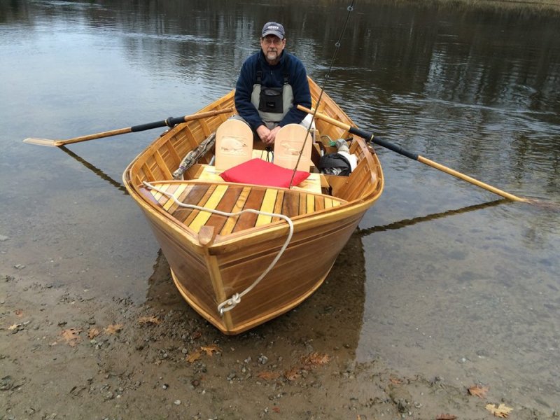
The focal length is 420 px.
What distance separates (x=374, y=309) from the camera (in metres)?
4.49

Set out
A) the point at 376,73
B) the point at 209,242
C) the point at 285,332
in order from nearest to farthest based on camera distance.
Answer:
the point at 209,242 < the point at 285,332 < the point at 376,73

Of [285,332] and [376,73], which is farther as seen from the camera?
[376,73]

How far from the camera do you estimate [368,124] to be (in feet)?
34.2

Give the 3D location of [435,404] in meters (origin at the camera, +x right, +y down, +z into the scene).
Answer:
(1.27, 1.59, 3.40)

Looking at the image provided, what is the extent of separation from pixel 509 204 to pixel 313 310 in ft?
14.6

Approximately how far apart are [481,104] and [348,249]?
9.40 meters

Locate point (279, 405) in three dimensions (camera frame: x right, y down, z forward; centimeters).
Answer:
(0, 155, 329)

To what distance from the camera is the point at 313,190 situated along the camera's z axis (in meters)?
4.64

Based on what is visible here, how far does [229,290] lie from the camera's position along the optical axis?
3.26 metres

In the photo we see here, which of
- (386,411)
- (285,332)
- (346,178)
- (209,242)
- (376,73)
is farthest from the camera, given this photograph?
(376,73)

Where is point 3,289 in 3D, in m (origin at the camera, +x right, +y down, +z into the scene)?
(-2.89, 0.83, 4.34)

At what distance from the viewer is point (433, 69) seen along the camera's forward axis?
16344 mm

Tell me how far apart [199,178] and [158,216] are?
5.37 ft

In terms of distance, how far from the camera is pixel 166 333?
3924 millimetres

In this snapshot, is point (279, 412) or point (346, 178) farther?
point (346, 178)

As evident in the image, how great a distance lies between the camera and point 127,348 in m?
3.73

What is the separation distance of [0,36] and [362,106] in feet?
52.5

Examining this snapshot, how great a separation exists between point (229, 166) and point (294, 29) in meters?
21.5

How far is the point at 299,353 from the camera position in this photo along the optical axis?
3.80 metres

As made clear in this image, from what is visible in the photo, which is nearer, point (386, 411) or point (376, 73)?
point (386, 411)

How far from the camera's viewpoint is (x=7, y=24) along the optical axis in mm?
20109

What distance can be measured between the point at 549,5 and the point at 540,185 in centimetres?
3472
